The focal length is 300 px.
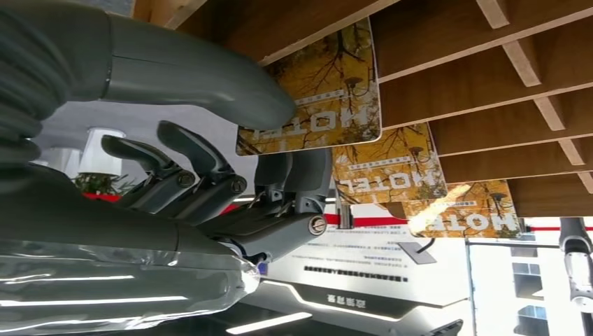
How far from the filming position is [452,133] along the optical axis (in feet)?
0.527

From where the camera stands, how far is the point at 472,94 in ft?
0.408

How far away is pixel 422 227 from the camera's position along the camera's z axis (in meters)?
0.213

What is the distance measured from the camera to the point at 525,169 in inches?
6.57

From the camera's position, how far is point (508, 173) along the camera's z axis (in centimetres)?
17.1

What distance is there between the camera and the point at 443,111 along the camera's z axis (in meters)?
0.130
